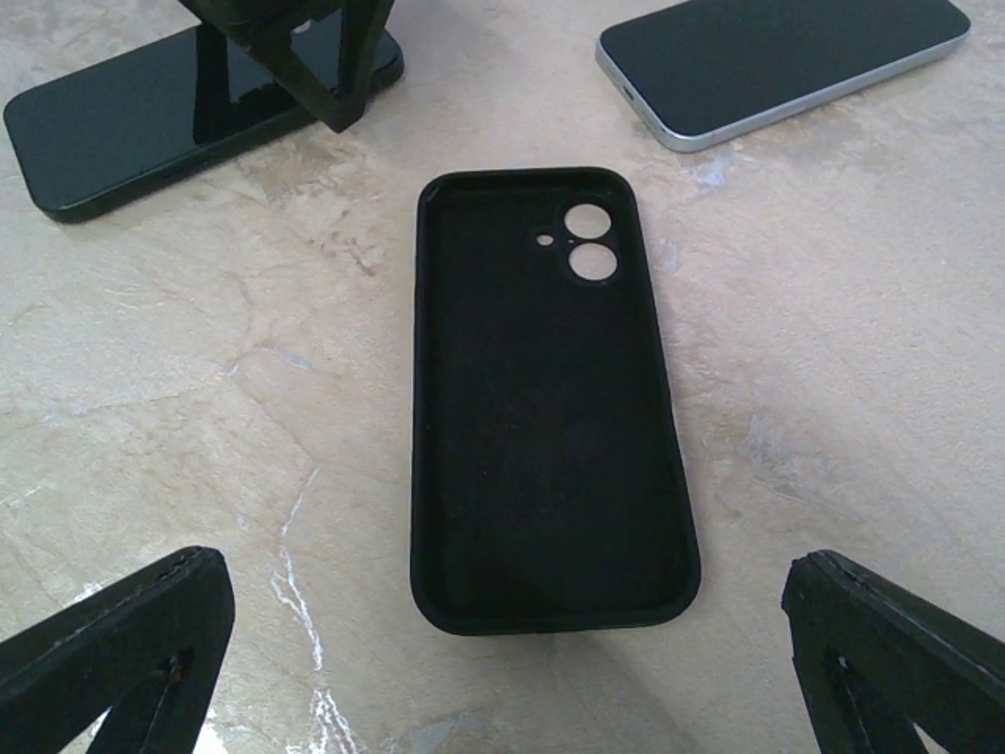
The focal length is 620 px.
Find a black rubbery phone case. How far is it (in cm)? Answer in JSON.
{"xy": [553, 525], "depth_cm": 17.3}
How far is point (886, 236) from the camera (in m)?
0.22
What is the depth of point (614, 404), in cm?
19.0
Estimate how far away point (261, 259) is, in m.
0.21
